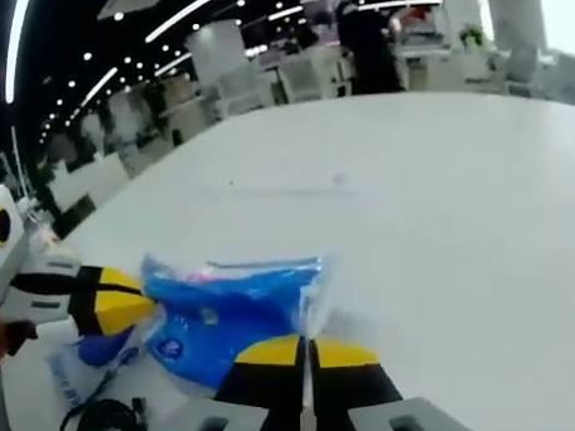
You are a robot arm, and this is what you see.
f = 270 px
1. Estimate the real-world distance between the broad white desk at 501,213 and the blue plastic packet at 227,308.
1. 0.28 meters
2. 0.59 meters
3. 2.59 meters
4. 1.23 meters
1
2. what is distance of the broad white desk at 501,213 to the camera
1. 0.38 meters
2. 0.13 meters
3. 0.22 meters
3
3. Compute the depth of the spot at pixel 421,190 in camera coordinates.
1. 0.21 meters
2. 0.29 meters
2
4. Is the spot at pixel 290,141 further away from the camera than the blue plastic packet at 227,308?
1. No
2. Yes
2
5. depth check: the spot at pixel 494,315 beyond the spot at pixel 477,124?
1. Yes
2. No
2
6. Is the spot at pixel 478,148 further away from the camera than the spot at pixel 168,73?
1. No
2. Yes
1
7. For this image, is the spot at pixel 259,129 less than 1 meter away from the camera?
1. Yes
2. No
1
